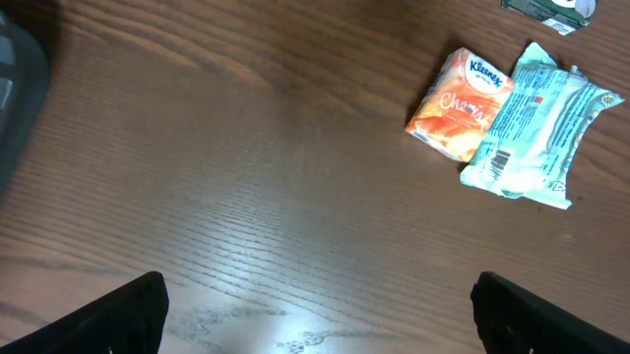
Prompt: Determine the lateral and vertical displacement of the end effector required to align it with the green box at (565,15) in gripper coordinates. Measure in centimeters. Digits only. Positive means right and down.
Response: [19.5, -7.8]

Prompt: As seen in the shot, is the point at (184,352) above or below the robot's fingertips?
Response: below

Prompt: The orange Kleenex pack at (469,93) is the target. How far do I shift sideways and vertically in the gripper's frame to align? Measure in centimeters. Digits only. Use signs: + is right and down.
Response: [11.5, -2.4]

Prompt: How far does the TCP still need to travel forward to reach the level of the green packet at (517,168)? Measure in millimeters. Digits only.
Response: 156

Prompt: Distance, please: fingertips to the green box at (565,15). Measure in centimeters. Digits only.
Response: 29.6

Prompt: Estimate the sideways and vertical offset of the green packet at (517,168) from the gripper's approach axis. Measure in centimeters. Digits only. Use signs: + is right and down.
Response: [15.7, 3.0]

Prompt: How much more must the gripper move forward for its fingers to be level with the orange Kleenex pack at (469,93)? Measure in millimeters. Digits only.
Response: 173

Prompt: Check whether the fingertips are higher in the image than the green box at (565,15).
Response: no

